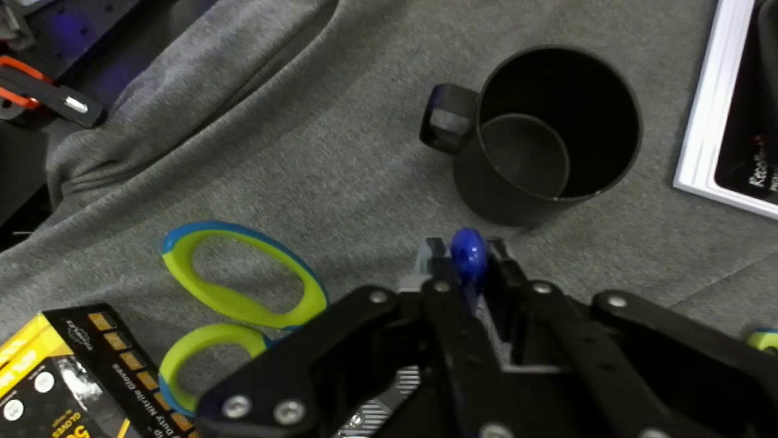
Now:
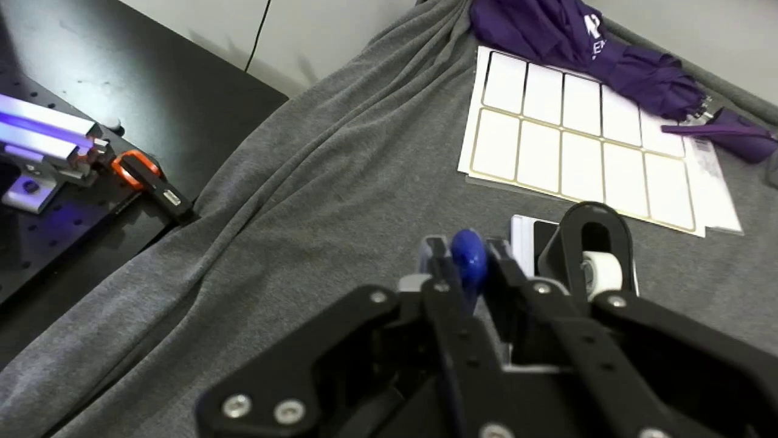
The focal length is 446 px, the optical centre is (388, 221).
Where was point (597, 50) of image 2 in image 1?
out of view
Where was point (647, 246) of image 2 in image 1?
out of view
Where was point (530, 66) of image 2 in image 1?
out of view
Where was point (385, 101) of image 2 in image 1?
out of view
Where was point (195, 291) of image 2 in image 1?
[332, 7]
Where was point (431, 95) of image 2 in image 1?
out of view
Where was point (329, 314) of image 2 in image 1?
on the gripper
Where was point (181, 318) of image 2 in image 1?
[318, 35]
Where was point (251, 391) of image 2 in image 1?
on the gripper
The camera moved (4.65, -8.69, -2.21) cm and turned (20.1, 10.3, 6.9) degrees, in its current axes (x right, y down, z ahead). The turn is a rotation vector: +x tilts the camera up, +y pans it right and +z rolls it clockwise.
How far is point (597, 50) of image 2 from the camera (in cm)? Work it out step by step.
In image 1: out of view, so can't triangulate
Depth ≈ 58.5 cm
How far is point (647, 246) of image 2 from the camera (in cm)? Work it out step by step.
In image 1: out of view, so can't triangulate
Depth ≈ 46.4 cm
